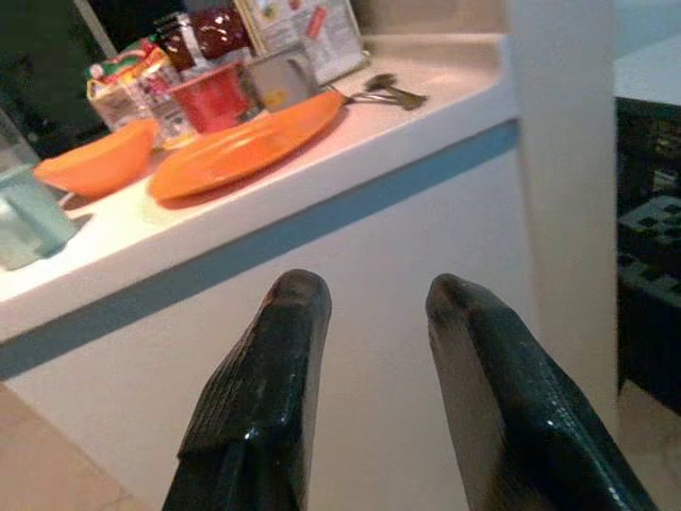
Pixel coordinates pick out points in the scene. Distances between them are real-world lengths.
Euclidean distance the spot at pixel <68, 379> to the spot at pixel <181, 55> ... 526 millimetres
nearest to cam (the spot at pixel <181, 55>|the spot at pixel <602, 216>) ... The spot at pixel <602, 216>
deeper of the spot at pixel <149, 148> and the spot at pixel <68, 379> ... The spot at pixel <149, 148>
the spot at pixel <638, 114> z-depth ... 427 millimetres
